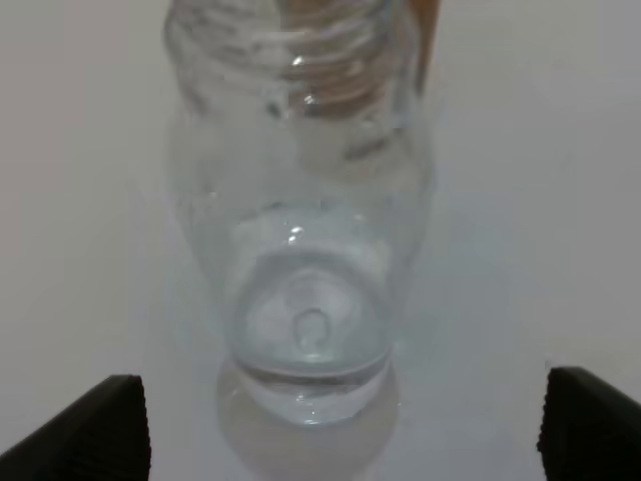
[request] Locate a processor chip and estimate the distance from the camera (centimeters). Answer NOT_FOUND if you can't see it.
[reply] NOT_FOUND
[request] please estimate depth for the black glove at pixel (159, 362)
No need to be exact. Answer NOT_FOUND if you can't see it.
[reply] NOT_FOUND
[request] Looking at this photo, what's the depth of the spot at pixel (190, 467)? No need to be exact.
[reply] 17 centimetres
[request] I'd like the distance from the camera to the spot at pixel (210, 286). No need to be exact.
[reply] 21 centimetres
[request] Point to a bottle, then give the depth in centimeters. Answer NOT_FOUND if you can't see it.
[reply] (311, 252), 22 centimetres
